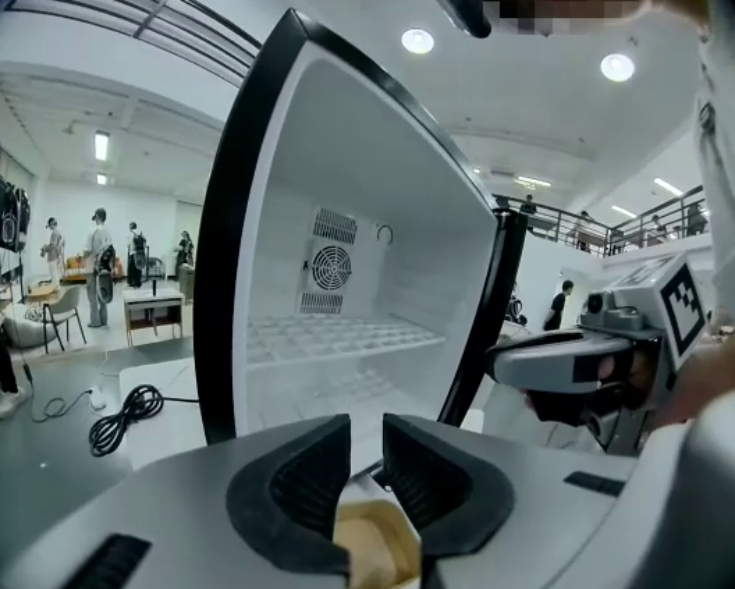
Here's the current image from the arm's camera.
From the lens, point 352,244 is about 399 mm away.
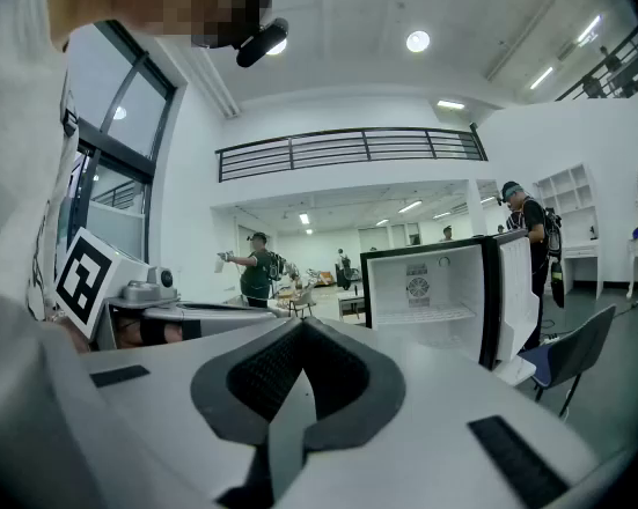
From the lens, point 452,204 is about 4030 mm away.
